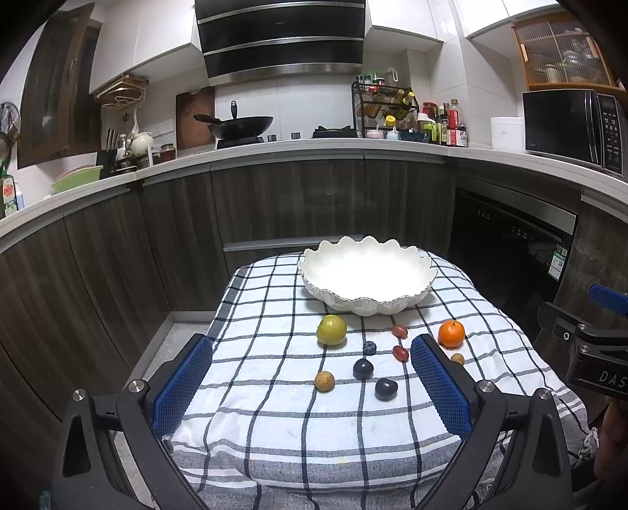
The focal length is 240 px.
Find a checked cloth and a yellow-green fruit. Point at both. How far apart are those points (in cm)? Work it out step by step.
Checked cloth: pixel (275, 412), depth ~ 25.8 cm
Yellow-green fruit: pixel (332, 330), depth ~ 34.9 cm
Difference in the image plane ~ 11.4 cm
Depth difference = 34.9 - 25.8 = 9.1 cm
Distance = sqrt(difference in the image plane**2 + depth difference**2) = sqrt(11.4**2 + 9.1**2) = 14.6 cm
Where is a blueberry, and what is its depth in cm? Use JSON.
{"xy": [369, 347], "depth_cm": 34.1}
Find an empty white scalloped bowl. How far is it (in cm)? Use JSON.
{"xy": [367, 274], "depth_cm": 56.4}
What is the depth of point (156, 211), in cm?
87.3
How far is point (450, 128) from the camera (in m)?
0.824
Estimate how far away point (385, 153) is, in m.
0.817
